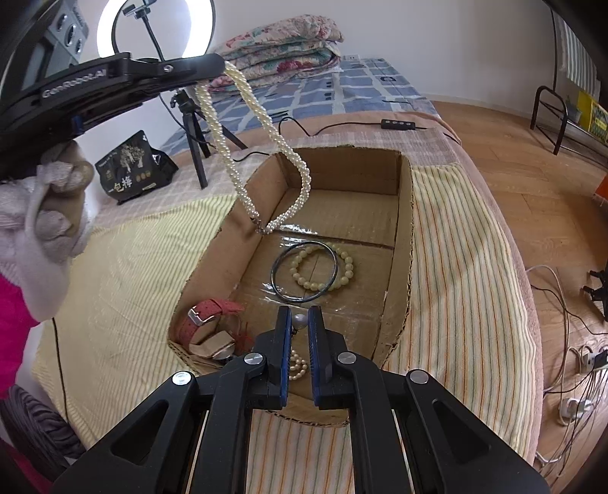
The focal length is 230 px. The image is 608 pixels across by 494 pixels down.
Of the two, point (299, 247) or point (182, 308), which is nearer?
point (182, 308)

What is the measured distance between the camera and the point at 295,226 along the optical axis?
0.277 meters

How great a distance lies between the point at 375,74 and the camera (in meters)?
0.738

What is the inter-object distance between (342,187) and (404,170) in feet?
0.283

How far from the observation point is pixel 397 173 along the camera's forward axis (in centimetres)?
24.3

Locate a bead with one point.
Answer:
[299,321]

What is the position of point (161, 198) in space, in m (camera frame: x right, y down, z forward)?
(-0.302, -0.117, 0.439)

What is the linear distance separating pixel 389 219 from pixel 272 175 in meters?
0.154

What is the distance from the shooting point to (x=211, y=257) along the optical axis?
0.216 metres

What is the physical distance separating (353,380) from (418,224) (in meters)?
0.220

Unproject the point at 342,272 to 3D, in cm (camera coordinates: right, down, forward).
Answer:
(4.2, 1.9, 22.7)

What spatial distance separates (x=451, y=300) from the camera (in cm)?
18.2

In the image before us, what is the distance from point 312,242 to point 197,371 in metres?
0.170

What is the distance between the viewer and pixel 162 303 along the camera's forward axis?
268 millimetres

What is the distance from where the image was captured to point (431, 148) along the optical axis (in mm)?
316

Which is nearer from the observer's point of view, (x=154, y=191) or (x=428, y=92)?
(x=154, y=191)

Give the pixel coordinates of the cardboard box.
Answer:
(403, 243)

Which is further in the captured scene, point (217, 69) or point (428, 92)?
point (428, 92)

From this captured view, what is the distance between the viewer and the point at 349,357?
0.258ft
